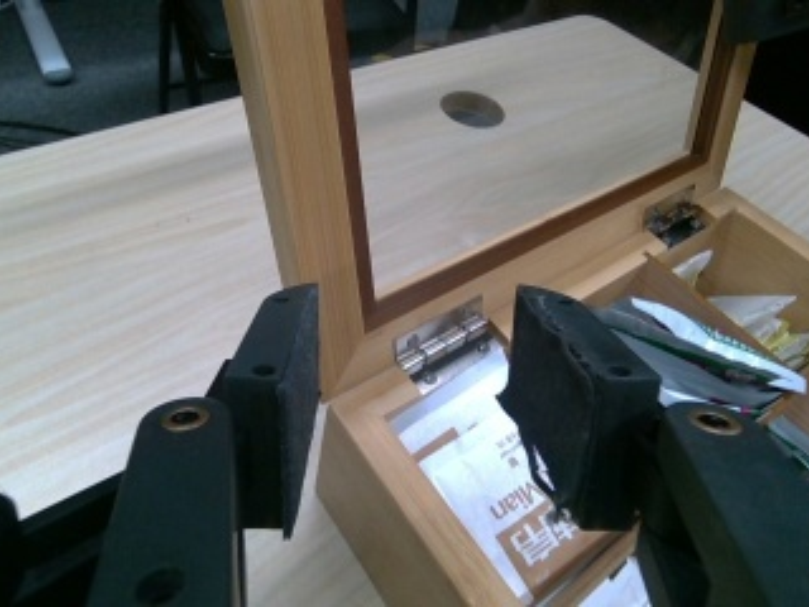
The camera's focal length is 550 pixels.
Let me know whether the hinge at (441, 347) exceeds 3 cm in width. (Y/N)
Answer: N
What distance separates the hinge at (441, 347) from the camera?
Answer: approx. 18.3 cm
